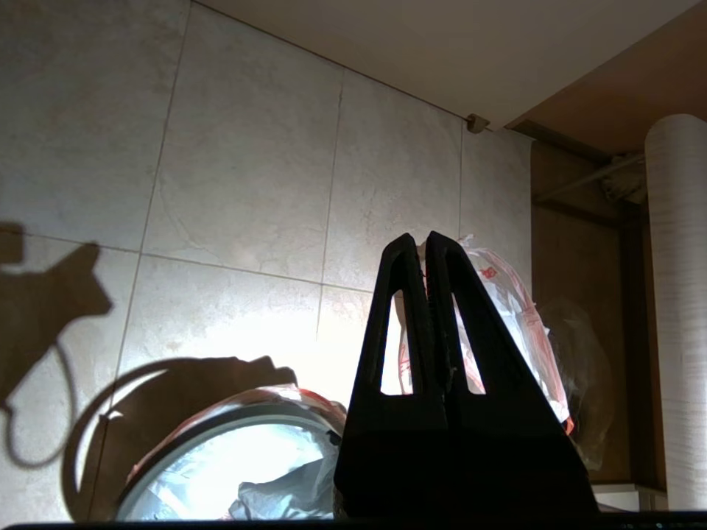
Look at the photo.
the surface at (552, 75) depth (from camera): 943 mm
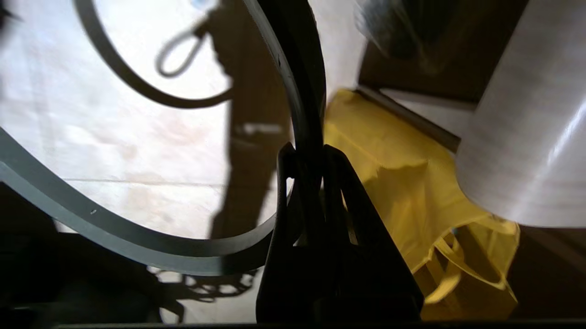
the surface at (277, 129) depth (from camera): 576 mm
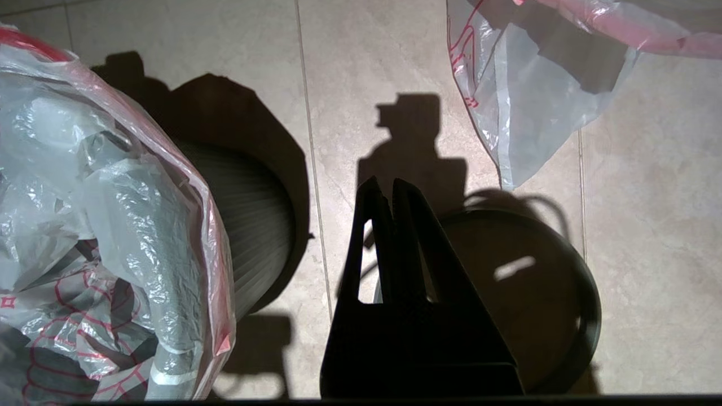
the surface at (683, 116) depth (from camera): 383 mm
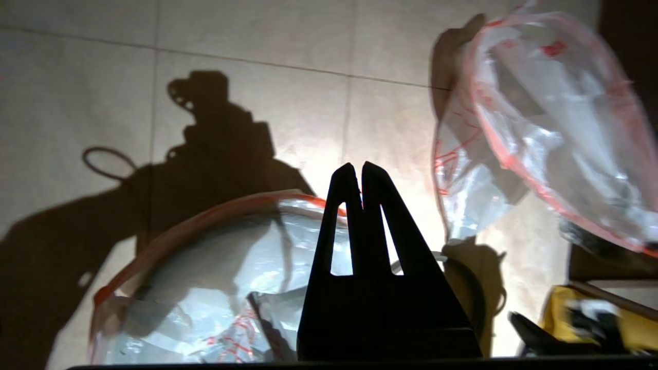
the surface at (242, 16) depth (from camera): 541 mm
